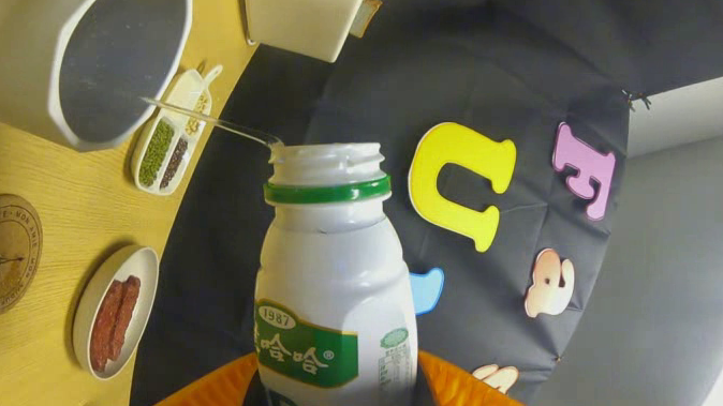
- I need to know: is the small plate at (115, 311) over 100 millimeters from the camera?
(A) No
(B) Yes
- B
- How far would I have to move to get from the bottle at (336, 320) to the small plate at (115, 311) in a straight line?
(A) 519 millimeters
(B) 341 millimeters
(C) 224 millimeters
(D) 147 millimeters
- B
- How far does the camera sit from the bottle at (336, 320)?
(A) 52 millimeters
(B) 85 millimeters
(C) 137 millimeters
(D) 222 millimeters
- B
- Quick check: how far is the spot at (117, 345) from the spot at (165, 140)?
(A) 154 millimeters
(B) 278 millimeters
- B
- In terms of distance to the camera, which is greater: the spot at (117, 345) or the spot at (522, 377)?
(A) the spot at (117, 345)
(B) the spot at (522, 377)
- B
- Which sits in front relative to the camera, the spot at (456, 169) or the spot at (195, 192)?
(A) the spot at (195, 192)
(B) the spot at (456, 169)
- A
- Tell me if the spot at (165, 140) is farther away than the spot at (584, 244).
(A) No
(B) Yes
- A
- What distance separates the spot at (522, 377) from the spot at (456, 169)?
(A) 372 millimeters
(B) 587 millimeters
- B
